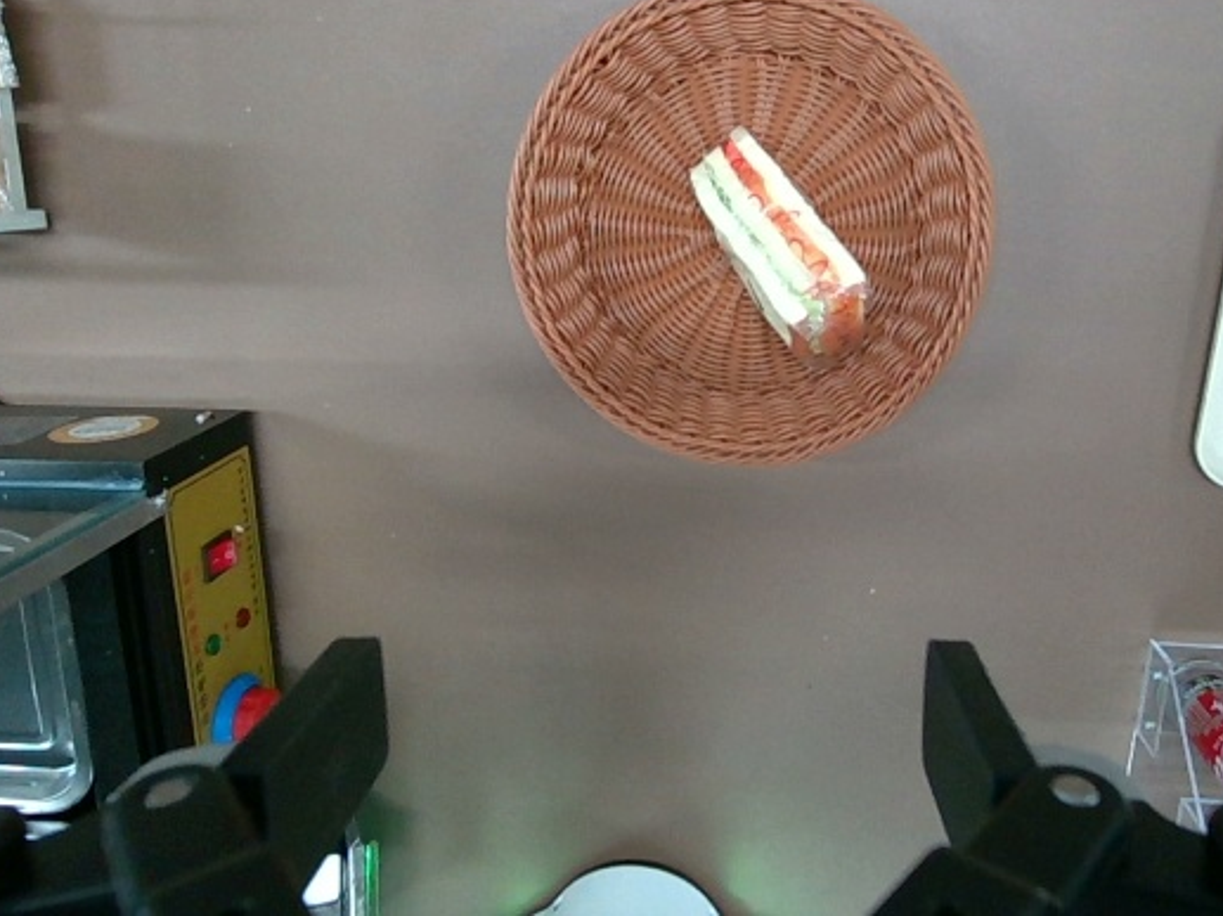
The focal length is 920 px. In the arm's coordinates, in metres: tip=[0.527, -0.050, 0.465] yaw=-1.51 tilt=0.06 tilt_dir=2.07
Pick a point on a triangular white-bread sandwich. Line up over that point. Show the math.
Triangular white-bread sandwich: at (805, 282)
Spot straight below the gripper: (743, 310)
Error right in the picture ≈ 0.036 m
Error up in the picture ≈ 0.031 m
Picture right, in the arm's axes = (cos(yaw), sin(yaw)) = (cos(-1.51), sin(-1.51)) = (0.061, -0.998)
Picture up, in the arm's axes = (-sin(yaw), cos(yaw)) = (0.998, 0.061)
Move = error right * picture right + error up * picture up = 0.036 * (0.061, -0.998) + 0.031 * (0.998, 0.061) = (0.033, -0.034) m
Goal = tip + move = (0.527, -0.050) + (0.033, -0.034) = (0.560, -0.084) m
Length of the move = sqrt(0.033^2 + (-0.034)^2) = 0.047 m
Already lined up (within 0.02 m)? 0.047 >= 0.02, so no
